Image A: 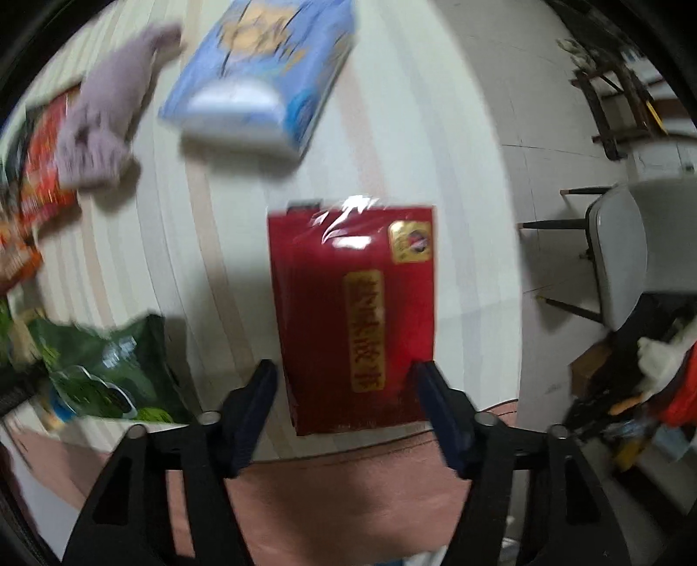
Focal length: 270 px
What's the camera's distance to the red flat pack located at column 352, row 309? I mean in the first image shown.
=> 10.1 cm
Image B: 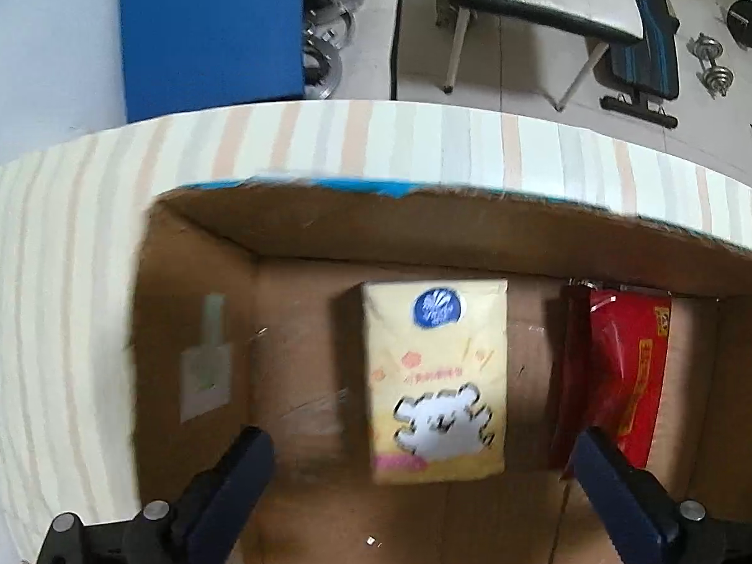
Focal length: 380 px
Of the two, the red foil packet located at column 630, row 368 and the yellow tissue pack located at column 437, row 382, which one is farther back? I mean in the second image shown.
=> The red foil packet
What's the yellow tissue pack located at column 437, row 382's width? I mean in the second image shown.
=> 6.1 cm
